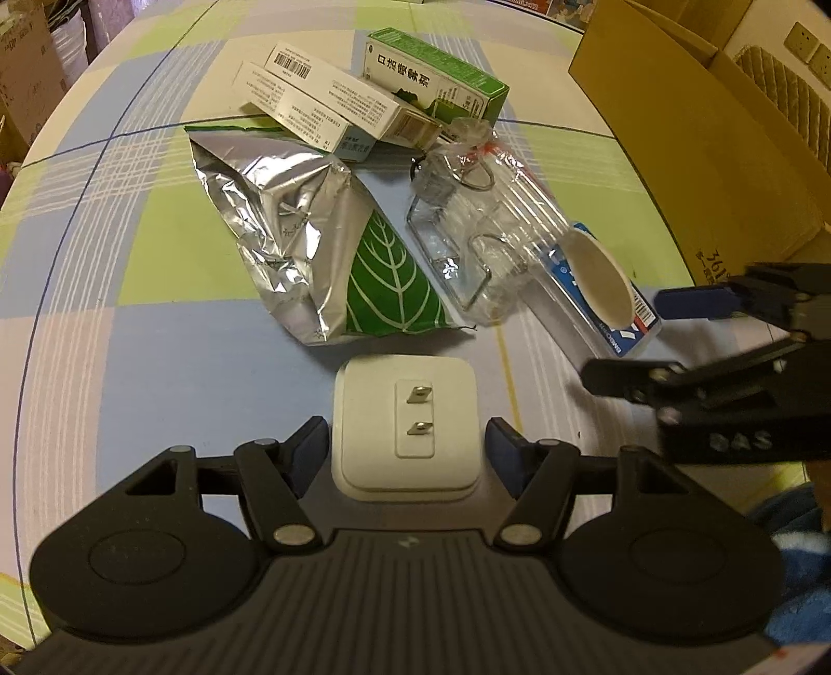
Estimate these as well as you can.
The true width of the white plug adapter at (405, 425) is 5 centimeters.
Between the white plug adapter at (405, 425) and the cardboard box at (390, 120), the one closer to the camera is the white plug adapter.
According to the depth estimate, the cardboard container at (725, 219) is 21 centimeters from the camera.
